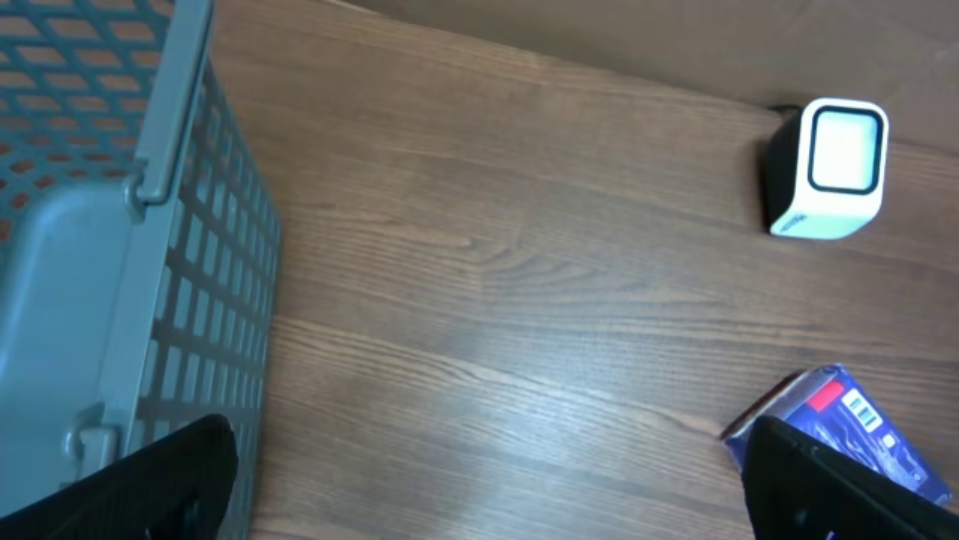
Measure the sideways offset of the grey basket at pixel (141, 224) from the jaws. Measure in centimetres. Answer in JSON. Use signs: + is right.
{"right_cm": -14.7}

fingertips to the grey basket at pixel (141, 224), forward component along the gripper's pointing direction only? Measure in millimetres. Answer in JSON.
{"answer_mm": 125}

